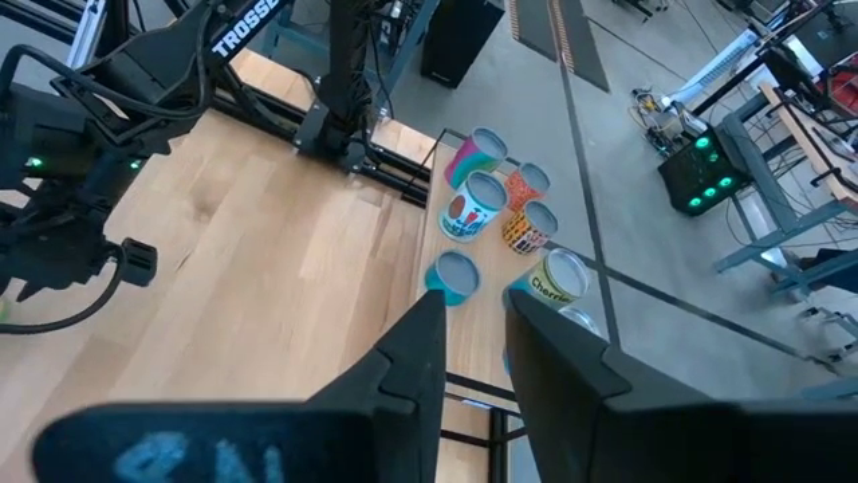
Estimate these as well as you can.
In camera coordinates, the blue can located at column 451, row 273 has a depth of fifty-three centimetres.
